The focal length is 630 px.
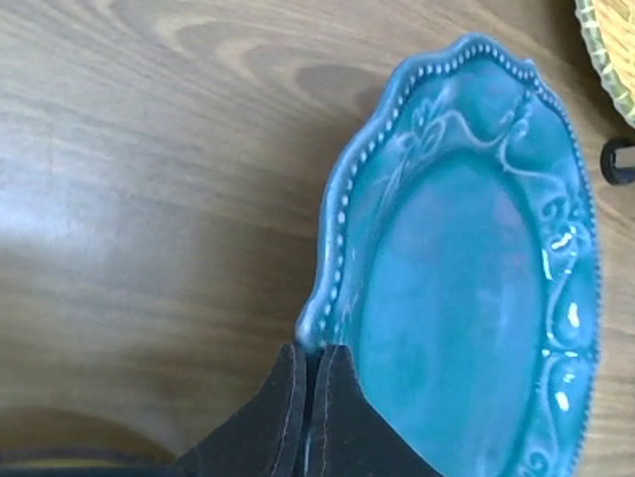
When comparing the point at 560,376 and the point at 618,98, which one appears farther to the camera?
the point at 618,98

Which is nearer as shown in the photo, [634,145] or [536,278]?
[536,278]

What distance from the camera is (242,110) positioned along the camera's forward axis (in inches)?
8.98

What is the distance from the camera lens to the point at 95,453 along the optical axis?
199 mm

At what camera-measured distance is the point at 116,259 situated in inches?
8.12

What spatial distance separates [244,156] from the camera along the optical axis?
22.8 centimetres

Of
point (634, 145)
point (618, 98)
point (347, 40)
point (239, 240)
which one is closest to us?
point (239, 240)

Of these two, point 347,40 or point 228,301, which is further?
point 347,40

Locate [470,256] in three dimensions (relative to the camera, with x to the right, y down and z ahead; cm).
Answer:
(5.6, 0.7, 22.7)

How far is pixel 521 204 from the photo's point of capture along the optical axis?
9.31 inches

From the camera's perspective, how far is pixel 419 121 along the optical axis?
193 millimetres

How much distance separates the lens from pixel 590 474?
30.5 centimetres

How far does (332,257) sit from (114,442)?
10.6 centimetres

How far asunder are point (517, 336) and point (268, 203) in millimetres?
109

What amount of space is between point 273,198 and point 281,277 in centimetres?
2.9

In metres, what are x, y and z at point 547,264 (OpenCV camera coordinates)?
(0.092, 0.010, 0.246)

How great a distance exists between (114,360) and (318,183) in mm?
96

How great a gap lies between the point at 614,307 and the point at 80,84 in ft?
0.880

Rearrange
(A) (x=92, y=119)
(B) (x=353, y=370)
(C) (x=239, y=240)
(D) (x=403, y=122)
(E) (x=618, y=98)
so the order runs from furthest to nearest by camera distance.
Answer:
(E) (x=618, y=98) → (C) (x=239, y=240) → (A) (x=92, y=119) → (D) (x=403, y=122) → (B) (x=353, y=370)

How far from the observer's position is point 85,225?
203 millimetres

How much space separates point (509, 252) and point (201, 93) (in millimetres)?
127

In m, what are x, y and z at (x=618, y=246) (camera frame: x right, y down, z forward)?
(0.156, 0.004, 0.319)

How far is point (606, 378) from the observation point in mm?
313
